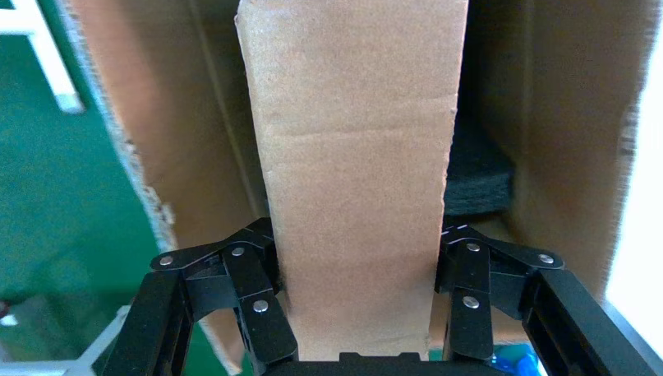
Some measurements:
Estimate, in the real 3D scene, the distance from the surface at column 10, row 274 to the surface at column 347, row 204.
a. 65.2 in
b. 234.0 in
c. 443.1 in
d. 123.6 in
a
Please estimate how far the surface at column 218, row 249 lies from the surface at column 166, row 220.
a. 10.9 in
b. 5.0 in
b
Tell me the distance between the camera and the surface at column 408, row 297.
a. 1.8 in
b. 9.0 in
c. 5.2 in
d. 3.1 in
c
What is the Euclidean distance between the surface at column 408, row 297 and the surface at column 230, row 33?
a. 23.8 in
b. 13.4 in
b
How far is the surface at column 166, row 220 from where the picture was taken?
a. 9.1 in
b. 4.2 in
a
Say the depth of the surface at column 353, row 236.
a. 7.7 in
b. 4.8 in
b
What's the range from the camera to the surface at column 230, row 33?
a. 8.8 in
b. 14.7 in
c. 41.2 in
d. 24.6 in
b
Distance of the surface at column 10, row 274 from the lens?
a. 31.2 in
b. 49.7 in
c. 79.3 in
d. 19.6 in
b
